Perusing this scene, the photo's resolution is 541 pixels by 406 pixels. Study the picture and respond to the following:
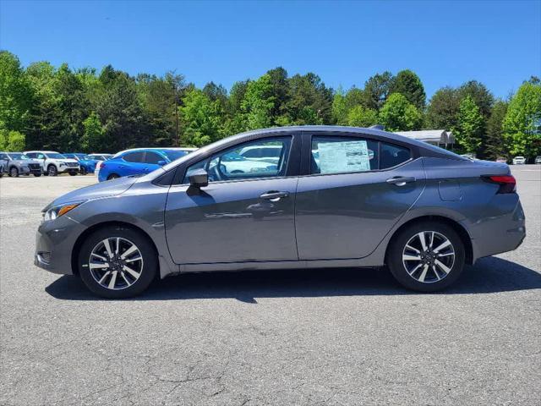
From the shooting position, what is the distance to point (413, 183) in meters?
4.48

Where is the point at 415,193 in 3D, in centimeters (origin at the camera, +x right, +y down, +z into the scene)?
(140, -9, 445)

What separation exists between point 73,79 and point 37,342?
72772 millimetres

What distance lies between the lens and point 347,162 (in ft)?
15.1

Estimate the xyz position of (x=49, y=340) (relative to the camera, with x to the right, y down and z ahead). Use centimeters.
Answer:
(-168, 104, 351)

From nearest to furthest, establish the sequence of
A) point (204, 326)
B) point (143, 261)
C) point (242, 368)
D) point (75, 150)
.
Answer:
point (242, 368) < point (204, 326) < point (143, 261) < point (75, 150)

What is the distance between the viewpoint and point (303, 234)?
4.39 metres

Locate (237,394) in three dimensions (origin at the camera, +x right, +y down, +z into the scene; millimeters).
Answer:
(-189, 1113, 2684)

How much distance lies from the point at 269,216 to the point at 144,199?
1194 mm

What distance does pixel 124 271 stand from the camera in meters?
4.45

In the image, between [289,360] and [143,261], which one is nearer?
[289,360]

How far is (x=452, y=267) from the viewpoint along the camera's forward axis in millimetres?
4484

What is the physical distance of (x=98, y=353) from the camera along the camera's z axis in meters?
3.27

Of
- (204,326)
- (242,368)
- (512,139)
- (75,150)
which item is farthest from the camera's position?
(512,139)

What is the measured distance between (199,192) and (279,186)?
0.77 meters

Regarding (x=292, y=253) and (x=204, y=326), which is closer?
(x=204, y=326)

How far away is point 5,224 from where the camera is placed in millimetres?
9445

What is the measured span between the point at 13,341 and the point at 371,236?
10.3 ft

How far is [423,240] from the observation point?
176 inches

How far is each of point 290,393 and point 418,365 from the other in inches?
35.8

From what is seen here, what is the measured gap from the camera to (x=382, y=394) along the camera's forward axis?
266 centimetres

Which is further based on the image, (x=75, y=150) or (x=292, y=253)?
(x=75, y=150)

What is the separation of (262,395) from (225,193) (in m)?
2.14
